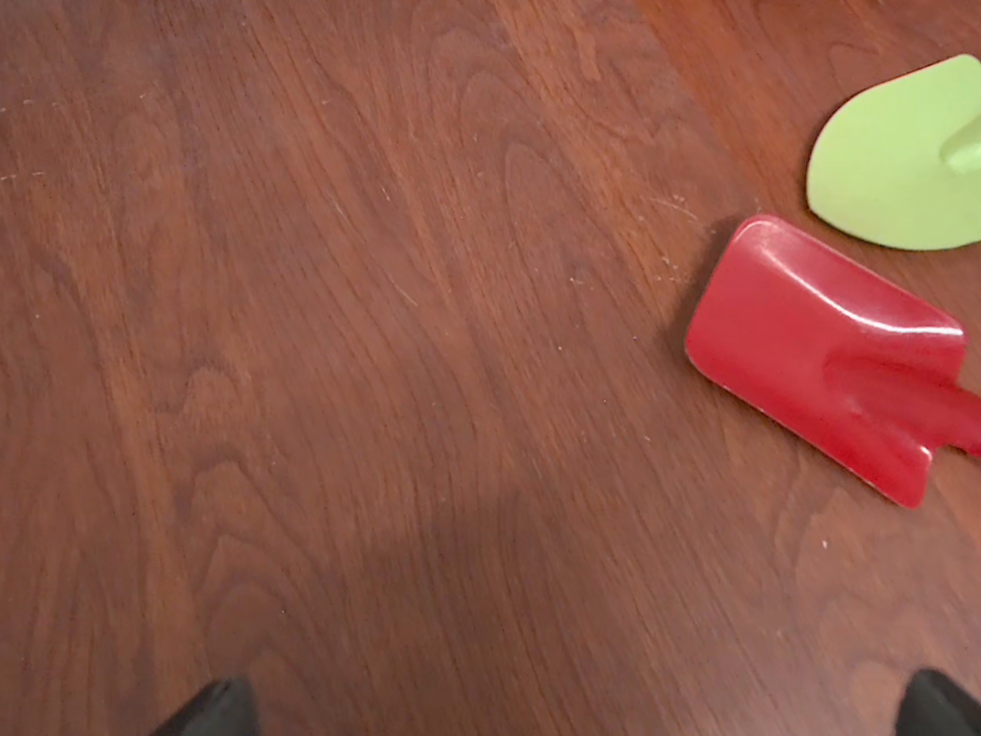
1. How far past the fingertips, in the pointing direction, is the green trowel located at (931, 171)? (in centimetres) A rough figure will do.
20
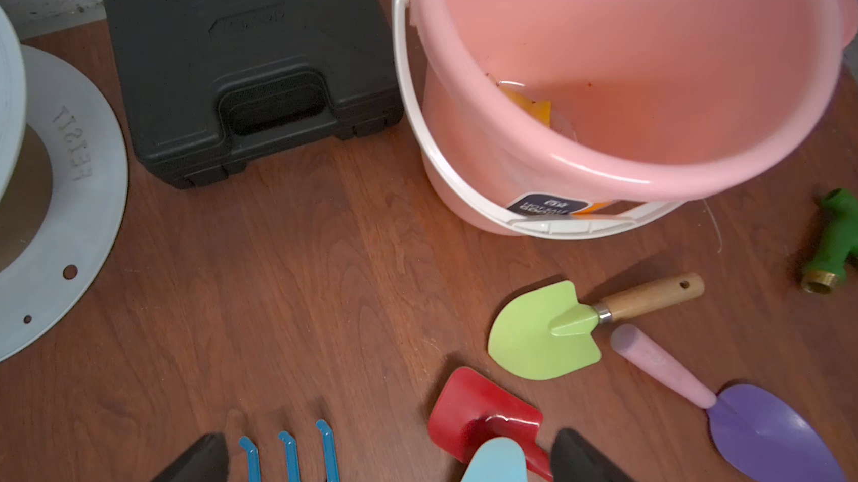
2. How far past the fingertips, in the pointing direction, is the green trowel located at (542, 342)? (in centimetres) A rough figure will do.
18
